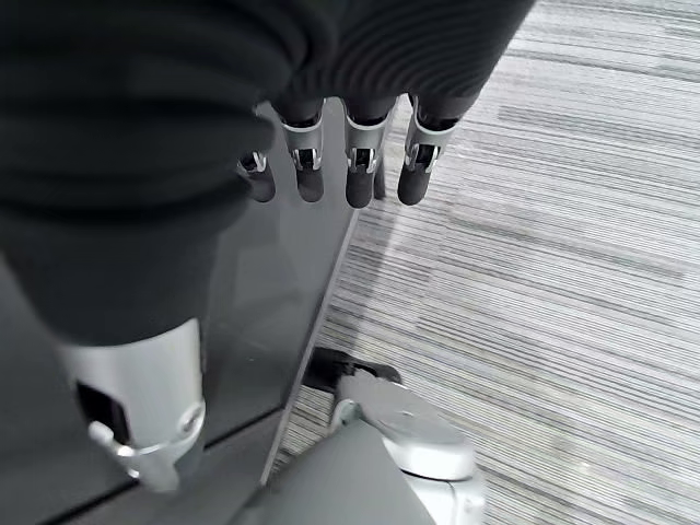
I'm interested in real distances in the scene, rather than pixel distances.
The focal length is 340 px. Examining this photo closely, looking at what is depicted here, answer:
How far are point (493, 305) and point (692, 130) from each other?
0.39 metres

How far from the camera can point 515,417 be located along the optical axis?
18.86 inches

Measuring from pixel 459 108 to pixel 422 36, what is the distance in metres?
0.04

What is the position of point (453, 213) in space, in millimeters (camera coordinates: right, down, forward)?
(193, -106, 558)

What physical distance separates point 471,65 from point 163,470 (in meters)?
0.12

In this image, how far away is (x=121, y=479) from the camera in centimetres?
17.6

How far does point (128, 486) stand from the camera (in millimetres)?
182

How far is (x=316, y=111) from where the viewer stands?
0.400 ft

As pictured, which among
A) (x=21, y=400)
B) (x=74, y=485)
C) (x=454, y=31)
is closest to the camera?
(x=454, y=31)

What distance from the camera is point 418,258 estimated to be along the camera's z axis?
557 millimetres

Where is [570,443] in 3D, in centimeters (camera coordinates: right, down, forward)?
(31.2, 21.7, 45.7)

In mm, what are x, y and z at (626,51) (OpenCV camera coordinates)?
(465, -361, 544)

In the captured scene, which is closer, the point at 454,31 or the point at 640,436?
the point at 454,31

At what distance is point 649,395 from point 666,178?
30.6cm

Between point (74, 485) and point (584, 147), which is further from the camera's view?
point (584, 147)

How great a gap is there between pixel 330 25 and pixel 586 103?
0.67 m

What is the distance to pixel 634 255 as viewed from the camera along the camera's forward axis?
1.583ft

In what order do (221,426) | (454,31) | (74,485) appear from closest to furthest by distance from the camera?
(454,31)
(74,485)
(221,426)

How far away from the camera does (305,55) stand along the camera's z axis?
0.06 metres

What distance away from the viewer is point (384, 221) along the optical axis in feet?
1.92

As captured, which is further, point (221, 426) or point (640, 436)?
point (640, 436)

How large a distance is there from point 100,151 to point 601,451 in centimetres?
60.0

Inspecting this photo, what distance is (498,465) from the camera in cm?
47.3
